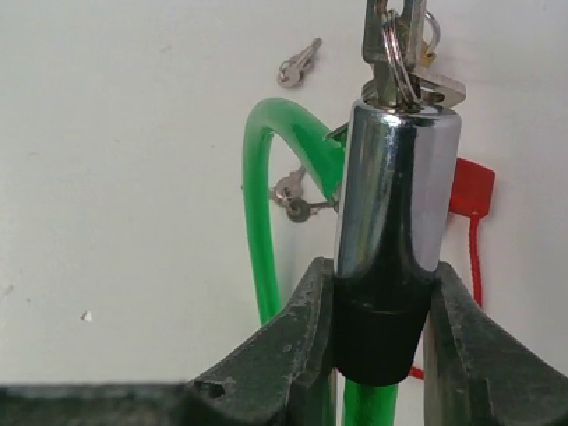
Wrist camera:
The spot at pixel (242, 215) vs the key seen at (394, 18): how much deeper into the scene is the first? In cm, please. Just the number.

25.4

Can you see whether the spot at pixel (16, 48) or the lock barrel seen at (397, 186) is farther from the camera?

spot at pixel (16, 48)

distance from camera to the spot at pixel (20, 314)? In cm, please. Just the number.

32.6

